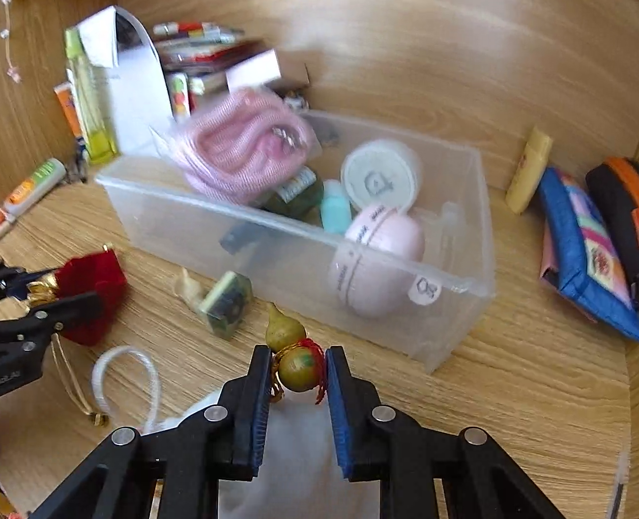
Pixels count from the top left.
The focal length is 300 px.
### I need to know if the point at 257,130 is closer than 0.1 metres to the camera. Answer yes or no.
no

### Now find how far the point at 316,267 is from the point at 445,462. (in metres)
0.106 metres

### Out of the point at 392,94 and the point at 316,267, which one is the farther away?
the point at 392,94

